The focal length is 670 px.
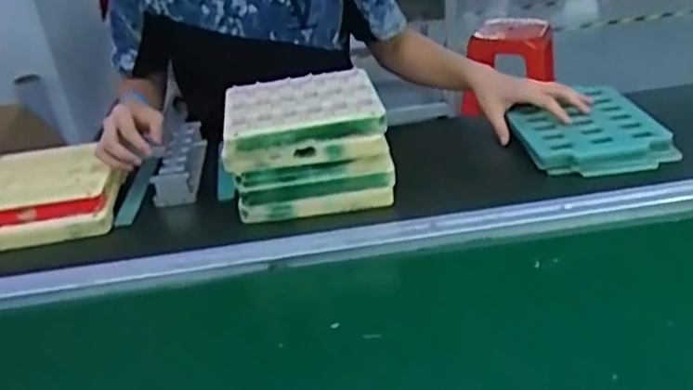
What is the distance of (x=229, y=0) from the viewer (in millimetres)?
1051

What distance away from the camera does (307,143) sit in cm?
82.2

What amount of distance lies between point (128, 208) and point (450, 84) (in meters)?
0.578

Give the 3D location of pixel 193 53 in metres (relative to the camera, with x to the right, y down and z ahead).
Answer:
(-0.280, -0.259, 1.230)

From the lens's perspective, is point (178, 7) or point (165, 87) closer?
point (178, 7)

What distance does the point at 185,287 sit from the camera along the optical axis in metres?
0.838

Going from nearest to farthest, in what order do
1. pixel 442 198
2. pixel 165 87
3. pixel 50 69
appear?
pixel 442 198, pixel 165 87, pixel 50 69

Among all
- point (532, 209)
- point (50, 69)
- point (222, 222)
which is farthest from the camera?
point (50, 69)

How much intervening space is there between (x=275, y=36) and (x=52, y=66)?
68.05 inches

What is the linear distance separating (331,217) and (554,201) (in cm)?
28.3

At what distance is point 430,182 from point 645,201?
0.298 metres

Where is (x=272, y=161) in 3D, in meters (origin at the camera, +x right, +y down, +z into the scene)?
(-0.091, -0.042, 0.824)

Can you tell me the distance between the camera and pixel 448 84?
117.7 centimetres

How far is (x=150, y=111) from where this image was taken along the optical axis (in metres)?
0.987

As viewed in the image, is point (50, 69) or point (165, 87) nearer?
point (165, 87)

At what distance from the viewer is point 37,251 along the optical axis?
892 mm

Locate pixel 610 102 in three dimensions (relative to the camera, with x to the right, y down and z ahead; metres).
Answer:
(0.394, -0.138, 1.003)

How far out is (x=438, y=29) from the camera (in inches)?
103.48

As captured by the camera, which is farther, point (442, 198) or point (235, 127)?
point (442, 198)

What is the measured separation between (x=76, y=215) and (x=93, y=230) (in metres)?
0.039

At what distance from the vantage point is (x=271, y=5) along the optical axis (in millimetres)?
1072

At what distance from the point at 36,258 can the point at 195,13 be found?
44.4cm

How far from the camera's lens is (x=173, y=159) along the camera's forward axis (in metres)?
0.976
